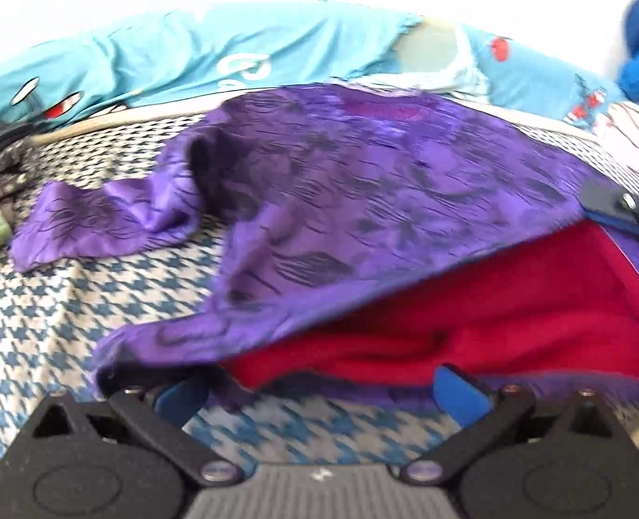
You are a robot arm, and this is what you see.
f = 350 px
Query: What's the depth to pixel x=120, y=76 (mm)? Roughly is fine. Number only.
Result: 426
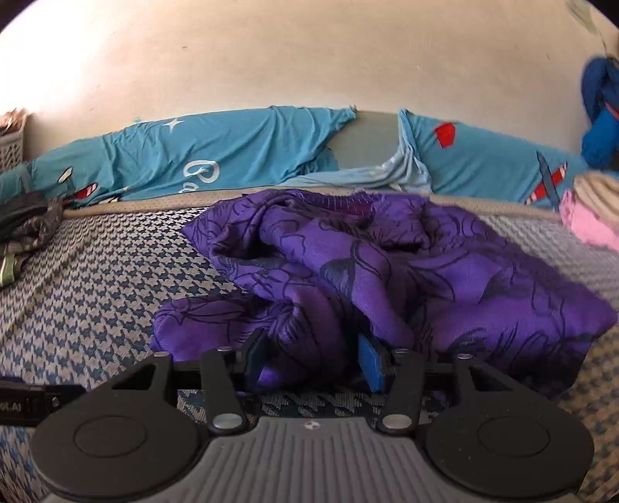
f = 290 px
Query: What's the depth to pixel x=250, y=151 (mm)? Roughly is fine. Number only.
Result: 490
